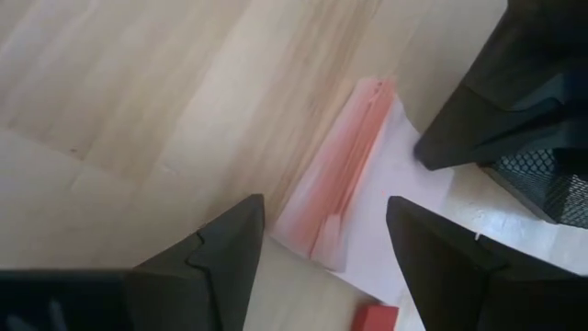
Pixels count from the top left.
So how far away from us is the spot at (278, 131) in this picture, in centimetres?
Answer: It's 10.6 centimetres away.
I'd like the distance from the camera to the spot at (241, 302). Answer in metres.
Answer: About 0.088 metres from the camera.
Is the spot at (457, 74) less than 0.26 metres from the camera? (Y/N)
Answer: Y
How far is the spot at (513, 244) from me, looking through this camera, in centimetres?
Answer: Depth: 20.5 centimetres.
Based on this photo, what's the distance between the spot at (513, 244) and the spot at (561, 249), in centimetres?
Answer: They're about 8.9 centimetres apart.
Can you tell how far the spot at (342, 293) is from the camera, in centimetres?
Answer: Depth: 12.9 centimetres.
